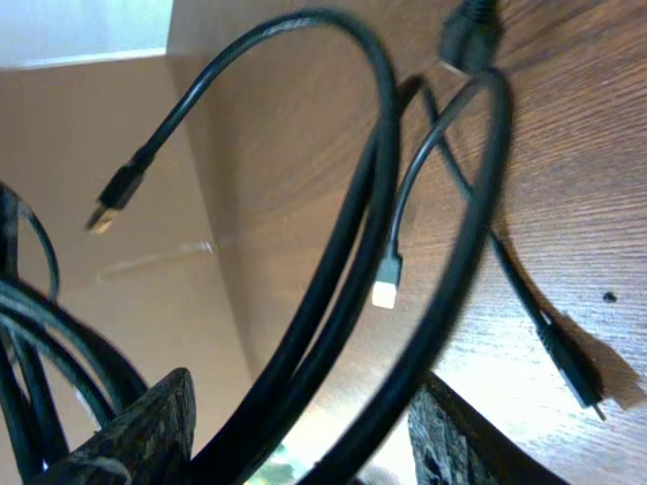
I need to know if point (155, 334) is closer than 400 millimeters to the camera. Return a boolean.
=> False
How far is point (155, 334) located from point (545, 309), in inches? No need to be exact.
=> 31
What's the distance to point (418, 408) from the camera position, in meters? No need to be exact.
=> 0.08
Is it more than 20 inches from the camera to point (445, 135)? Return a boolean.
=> False
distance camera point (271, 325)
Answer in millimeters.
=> 665
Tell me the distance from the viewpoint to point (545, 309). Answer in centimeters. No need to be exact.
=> 22
